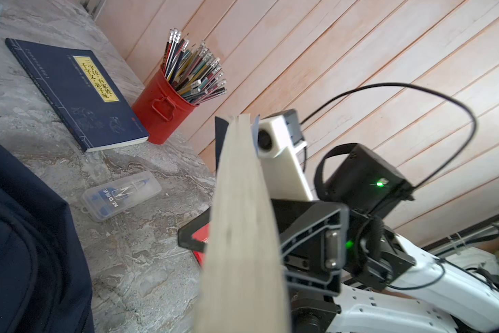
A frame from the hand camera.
(1) If the gripper pulled the small book located at <76, 85> sideways toward itself, which way would the small book located at <76, 85> slide, left or right, from the camera's view?
A: right
B: left
Solution: A
(2) If the camera pans right, does the small book located at <76, 85> leave the frame earlier or later than whatever is at the centre right now?
A: earlier
B: later
Solution: A
